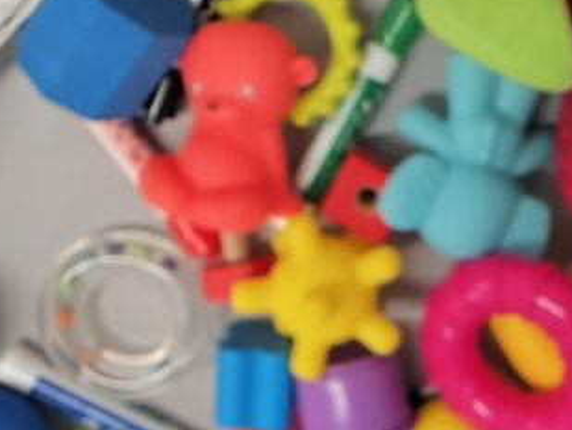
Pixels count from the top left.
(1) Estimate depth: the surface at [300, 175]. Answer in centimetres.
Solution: 42.6 cm.
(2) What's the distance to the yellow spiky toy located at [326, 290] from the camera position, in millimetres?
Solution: 398 mm.
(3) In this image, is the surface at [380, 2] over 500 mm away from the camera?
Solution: No.
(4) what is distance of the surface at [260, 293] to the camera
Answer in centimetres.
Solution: 41.7 cm.
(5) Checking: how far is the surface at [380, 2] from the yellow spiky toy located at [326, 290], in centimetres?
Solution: 12.6 cm.
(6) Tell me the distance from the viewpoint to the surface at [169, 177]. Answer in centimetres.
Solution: 39.9 cm.
